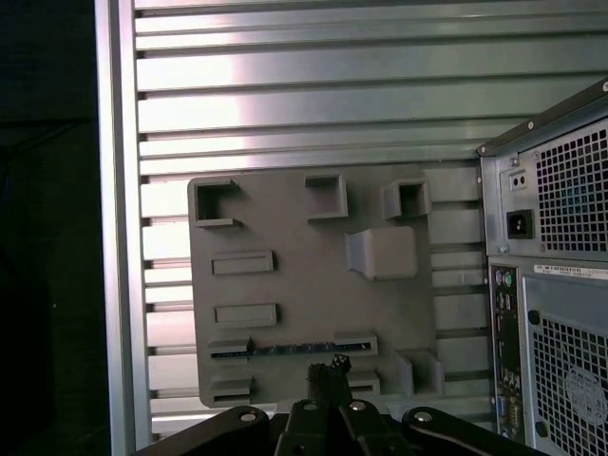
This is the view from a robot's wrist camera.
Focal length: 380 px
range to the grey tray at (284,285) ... 34.1 centimeters
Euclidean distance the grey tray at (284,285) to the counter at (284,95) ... 17.7 centimeters
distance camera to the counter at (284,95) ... 35.4 centimeters
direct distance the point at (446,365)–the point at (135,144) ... 35.5 centimeters
